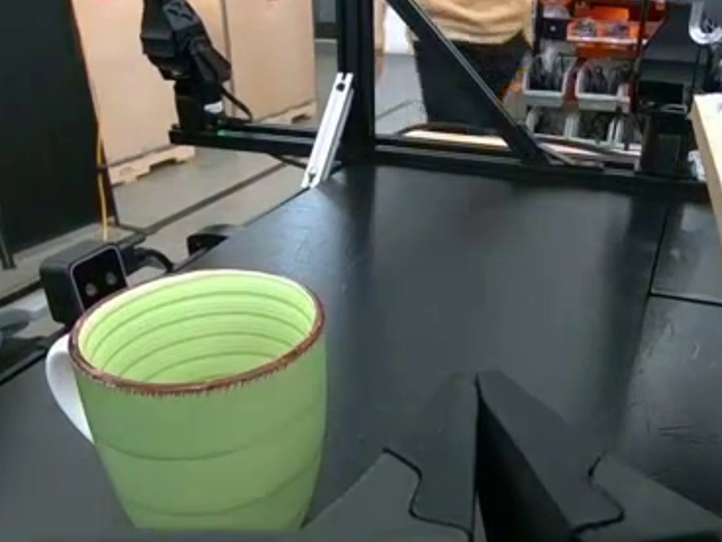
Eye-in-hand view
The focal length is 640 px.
hand lateral shift for the green mug:
9 cm to the left
up-down alignment to the green mug, tool frame:
9 cm down
TCP advance needed to reach the green mug:
9 cm
